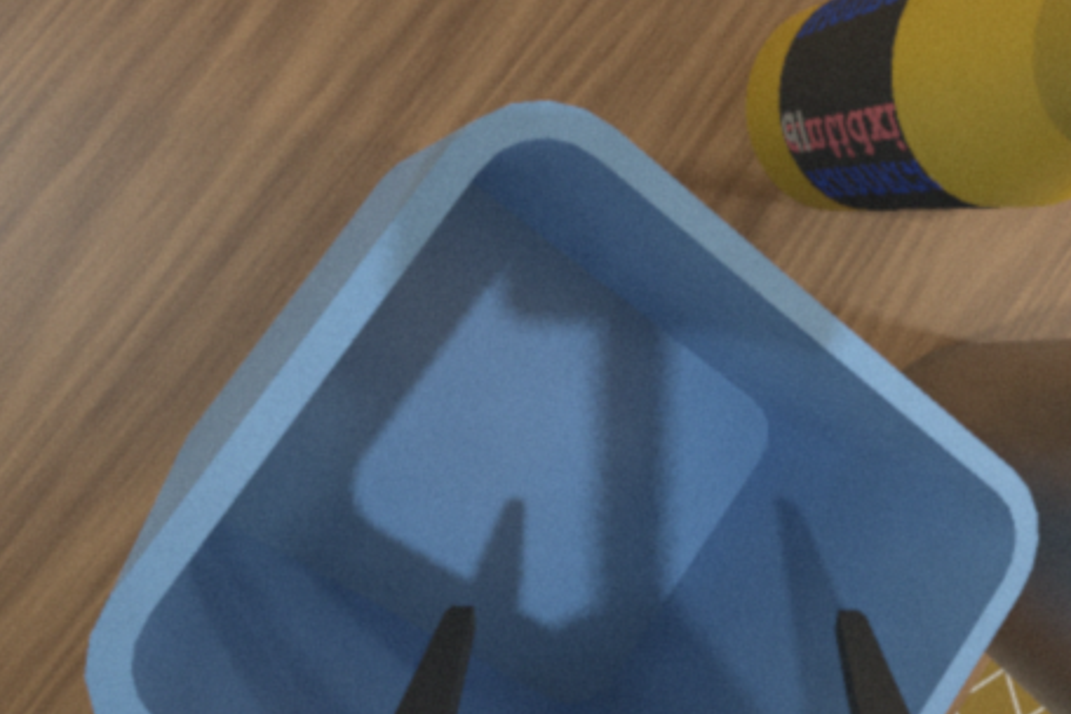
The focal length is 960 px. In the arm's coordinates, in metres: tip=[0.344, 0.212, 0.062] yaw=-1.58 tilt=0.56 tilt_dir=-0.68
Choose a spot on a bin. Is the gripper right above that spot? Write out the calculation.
Bin: at (567, 536)
Spot straight below the gripper: (538, 490)
Error right in the picture ≈ 0.006 m
Error up in the picture ≈ -0.010 m
Picture right, in the arm's axes = (cos(yaw), sin(yaw)) = (cos(-1.58), sin(-1.58)) = (-0.009, -1.000)
Picture up, in the arm's axes = (-sin(yaw), cos(yaw)) = (1.000, -0.009)
Move = error right × picture right + error up × picture up = 0.006 × (-0.009, -1.000) + (-0.010) × (1.000, -0.009) = (-0.010, -0.006) m
Target = tip + move = (0.344, 0.212) + (-0.010, -0.006) = (0.334, 0.206) m
Length of the move = √((-0.010)² + (-0.006)²) = 0.012 m
Lined up (within 0.02 m)? 0.012 < 0.02, so yes
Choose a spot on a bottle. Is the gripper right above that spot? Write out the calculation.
Bottle: at (1011, 69)
Spot straight below the gripper: (538, 490)
Error right in the picture ≈ 0.052 m
Error up in the picture ≈ 0.076 m
Picture right, in the arm's axes = (cos(yaw), sin(yaw)) = (cos(-1.58), sin(-1.58)) = (-0.009, -1.000)
Picture up, in the arm's axes = (-sin(yaw), cos(yaw)) = (1.000, -0.009)
Move = error right × picture right + error up × picture up = 0.052 × (-0.009, -1.000) + 0.076 × (1.000, -0.009) = (0.076, -0.053) m
Target = tip + move = (0.344, 0.212) + (0.076, -0.053) = (0.420, 0.159) m
Length of the move = √(0.076² + (-0.053)²) = 0.093 m
Lined up (within 0.02 m)? 0.093 ≥ 0.02, so no
